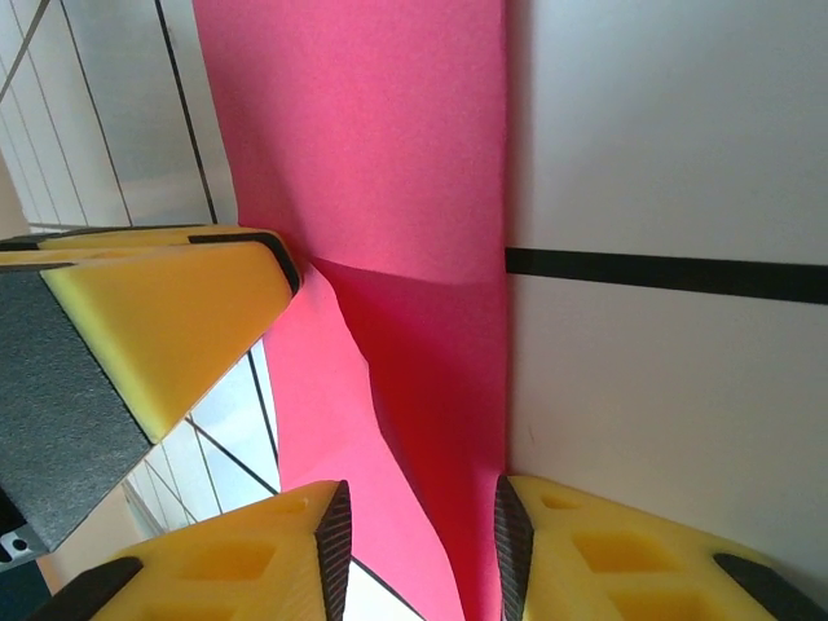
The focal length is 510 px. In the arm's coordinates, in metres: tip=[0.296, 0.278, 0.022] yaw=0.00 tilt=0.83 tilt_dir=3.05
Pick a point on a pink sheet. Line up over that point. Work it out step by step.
Pink sheet: pixel (360, 109)
Going straight down, the gripper lands at: (467, 475)
Error right in the picture ≈ -0.026 m
Error up in the picture ≈ 0.067 m
Picture right, in the arm's axes = (cos(yaw), sin(yaw)) = (cos(0.00), sin(0.00)) = (1.000, 0.000)
Picture up, in the arm's axes = (-sin(yaw), cos(yaw)) = (0.000, 1.000)
Move = error right × picture right + error up × picture up = -0.026 × (1.000, 0.000) + 0.067 × (0.000, 1.000) = (-0.026, 0.067) m
Goal = tip + move = (0.296, 0.278) + (-0.026, 0.067) = (0.270, 0.345) m
Length of the move = √((-0.026)² + 0.067²) = 0.072 m
Lined up to begin with (within 0.02 m)? 0.072 ≥ 0.02, so no
